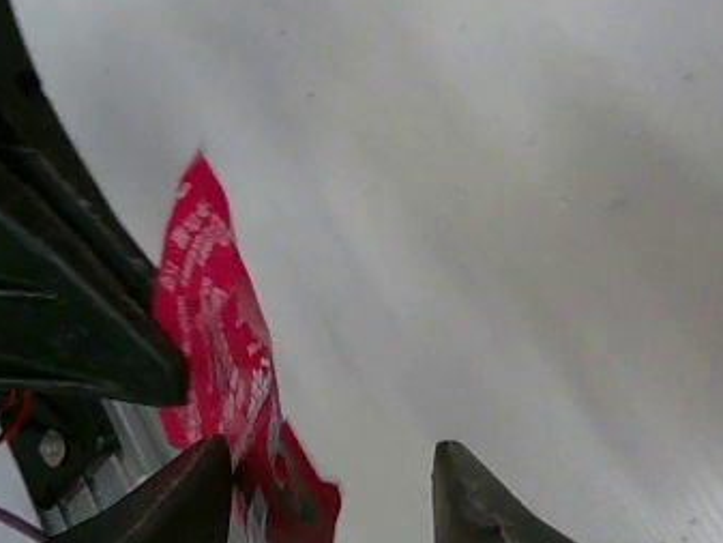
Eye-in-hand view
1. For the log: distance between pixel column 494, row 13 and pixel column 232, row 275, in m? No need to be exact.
0.19
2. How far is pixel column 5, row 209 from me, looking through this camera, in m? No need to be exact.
0.18
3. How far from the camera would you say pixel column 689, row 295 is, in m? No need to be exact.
0.26
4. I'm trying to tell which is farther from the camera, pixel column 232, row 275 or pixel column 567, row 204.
pixel column 567, row 204
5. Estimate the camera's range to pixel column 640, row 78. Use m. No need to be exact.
0.28
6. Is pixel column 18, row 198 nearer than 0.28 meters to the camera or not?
Yep.
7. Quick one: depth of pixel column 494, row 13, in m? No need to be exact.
0.32
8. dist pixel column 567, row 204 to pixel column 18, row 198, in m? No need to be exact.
0.18
